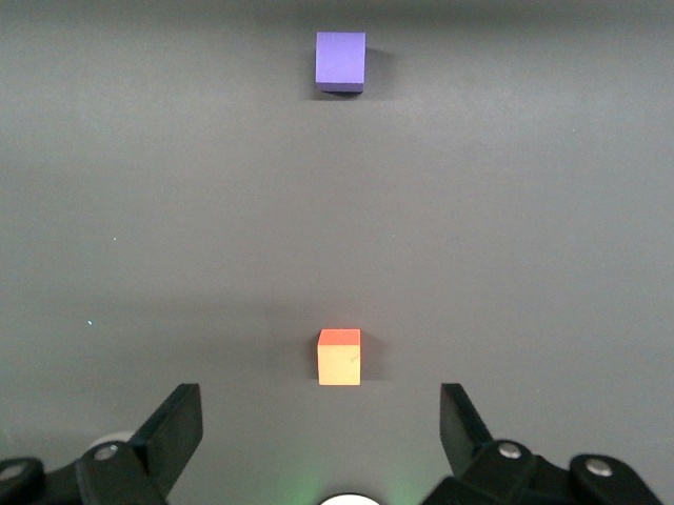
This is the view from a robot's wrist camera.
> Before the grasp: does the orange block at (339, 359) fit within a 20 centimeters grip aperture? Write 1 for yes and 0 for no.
1
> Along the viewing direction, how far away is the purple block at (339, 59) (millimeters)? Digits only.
516
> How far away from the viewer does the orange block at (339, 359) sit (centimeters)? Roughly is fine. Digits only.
59
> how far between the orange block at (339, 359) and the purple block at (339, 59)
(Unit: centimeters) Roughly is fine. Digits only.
41
